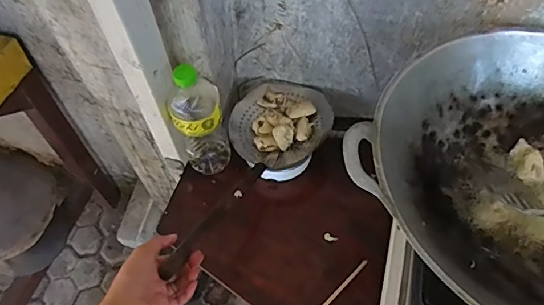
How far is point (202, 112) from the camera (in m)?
0.685
